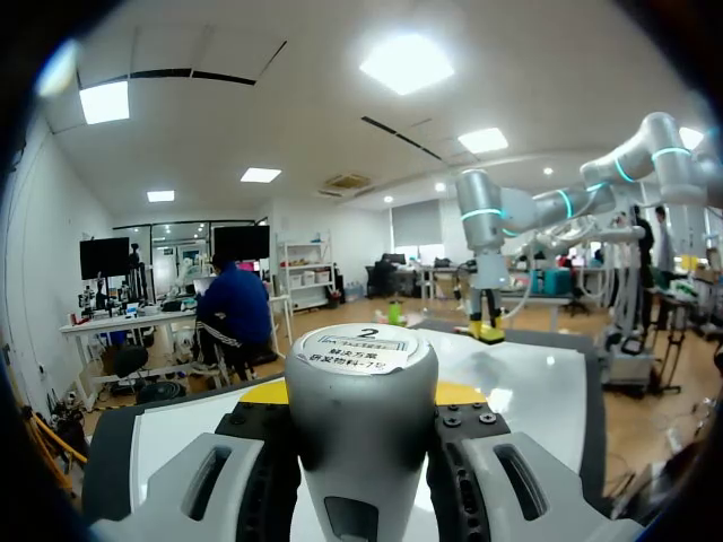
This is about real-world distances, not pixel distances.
> dist the point at column 452, row 246 to the point at column 453, row 164? No need to be exact.
Roughly 2.1 meters
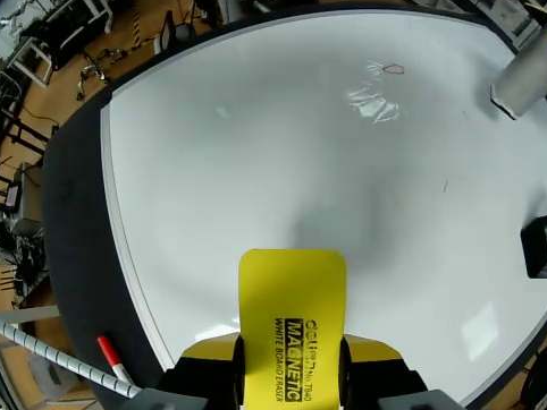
> dist the point at column 244, row 152 to the point at column 400, row 44? No need to be exact.
Roughly 0.3 meters
